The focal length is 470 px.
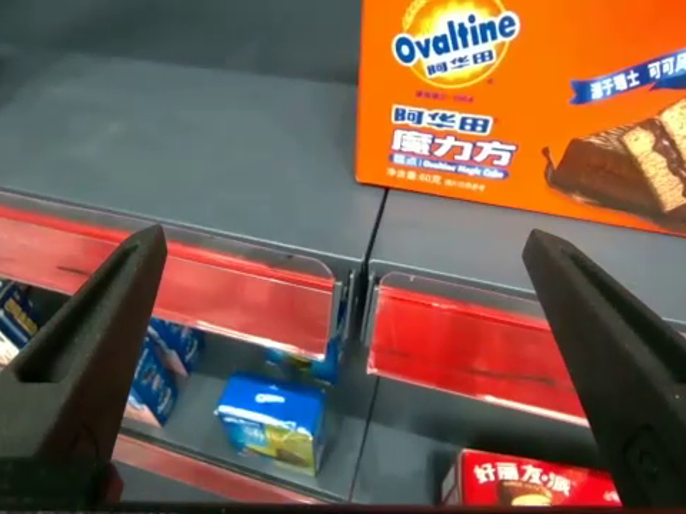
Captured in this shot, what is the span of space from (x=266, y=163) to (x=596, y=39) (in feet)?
0.489

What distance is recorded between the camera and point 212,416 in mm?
529

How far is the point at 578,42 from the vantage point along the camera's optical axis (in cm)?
15.9

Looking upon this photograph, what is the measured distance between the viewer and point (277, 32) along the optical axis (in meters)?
0.329

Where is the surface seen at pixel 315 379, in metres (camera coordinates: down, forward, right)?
(0.142, 0.541, -0.034)

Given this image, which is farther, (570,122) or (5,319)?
(5,319)

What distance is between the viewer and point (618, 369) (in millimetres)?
88

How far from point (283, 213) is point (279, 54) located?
148mm

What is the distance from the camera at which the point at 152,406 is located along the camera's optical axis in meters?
0.498

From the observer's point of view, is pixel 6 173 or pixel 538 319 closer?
pixel 538 319

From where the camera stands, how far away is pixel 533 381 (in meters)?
0.187

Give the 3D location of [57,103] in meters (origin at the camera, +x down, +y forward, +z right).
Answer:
(-0.095, 0.275, -0.176)

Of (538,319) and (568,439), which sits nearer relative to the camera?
(538,319)

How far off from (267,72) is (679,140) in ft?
0.728

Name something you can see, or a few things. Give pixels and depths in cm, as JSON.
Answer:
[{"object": "orange box", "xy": [562, 99], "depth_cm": 17.3}]

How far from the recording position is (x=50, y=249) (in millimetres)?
222

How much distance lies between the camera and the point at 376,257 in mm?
196

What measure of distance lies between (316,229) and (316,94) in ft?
0.359
